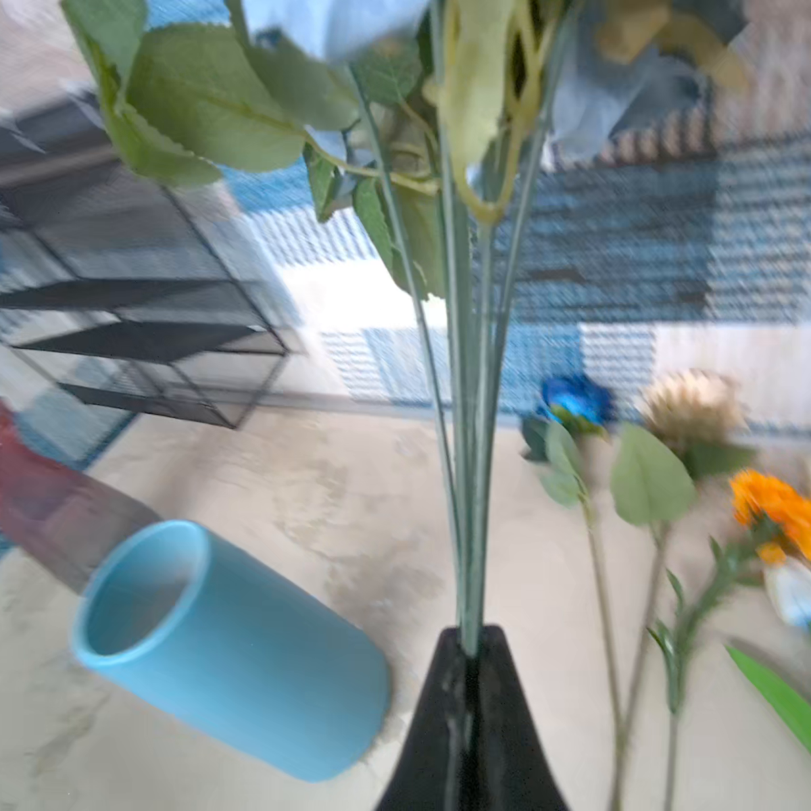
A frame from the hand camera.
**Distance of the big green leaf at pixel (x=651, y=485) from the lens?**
About 0.432 m.

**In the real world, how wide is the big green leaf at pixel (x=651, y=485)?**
I'd put it at 0.069 m.

